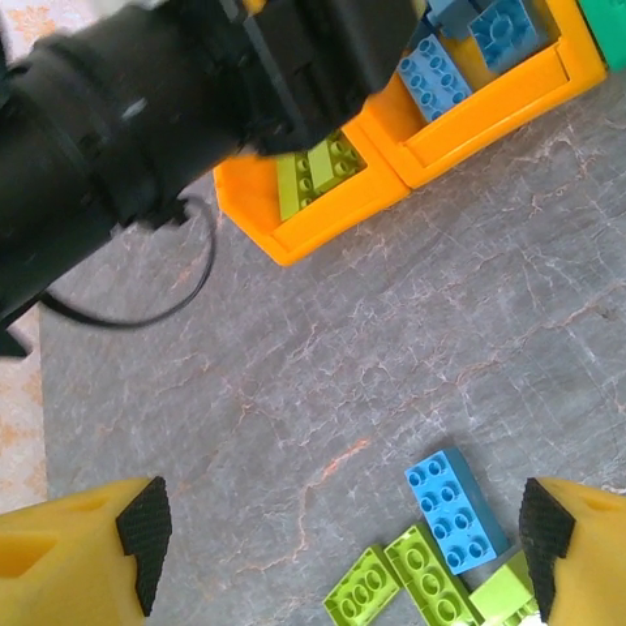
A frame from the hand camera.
Looking at this image, is the orange bin seen at (245, 179) placed to the right or the left of the blue brick seen at (468, 534)? Answer in JSON.
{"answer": "left"}

Moving the gripper 23cm ahead, are its fingertips left short of the blue brick seen at (468, 534)? Answer in JSON.
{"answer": false}

In the image, does the orange bin seen at (245, 179) appear up or down from the blue brick seen at (468, 534)? Answer in JSON.
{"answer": "up"}

Picture the gripper moving 20cm forward the way it points: would its fingertips end up past the orange bin seen at (245, 179)? Answer in JSON.
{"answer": false}

